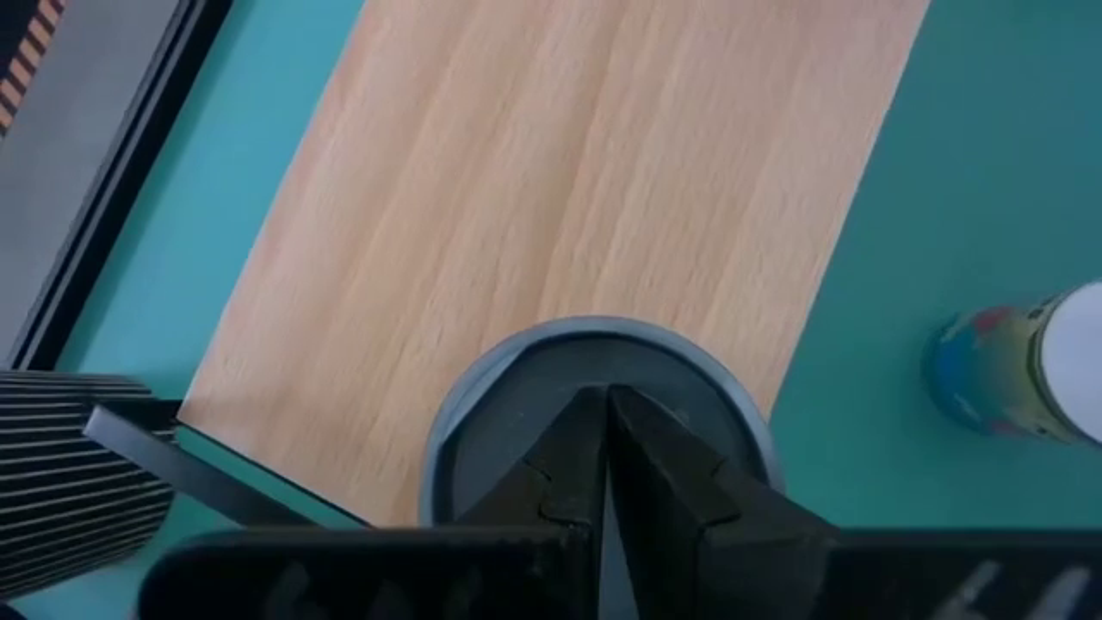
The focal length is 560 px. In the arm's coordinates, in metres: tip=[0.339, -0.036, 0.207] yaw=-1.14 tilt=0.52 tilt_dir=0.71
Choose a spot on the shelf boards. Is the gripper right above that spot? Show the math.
Shelf boards: at (569, 190)
Going straight down, the gripper lands at: (623, 407)
Offset right in the picture ≈ -0.017 m
Offset up in the picture ≈ 0.071 m
Picture right, in the arm's axes = (cos(yaw), sin(yaw)) = (cos(-1.14), sin(-1.14)) = (0.418, -0.909)
Picture up, in the arm's axes = (-sin(yaw), cos(yaw)) = (0.909, 0.418)
Move = offset right × picture right + offset up × picture up = -0.017 × (0.418, -0.909) + 0.071 × (0.909, 0.418) = (0.057, 0.045) m
Target = tip + move = (0.339, -0.036) + (0.057, 0.045) = (0.396, 0.009) m
Length of the move = √(0.057² + 0.045²) = 0.073 m
Lined up (within 0.02 m)? 0.073 ≥ 0.02, so no
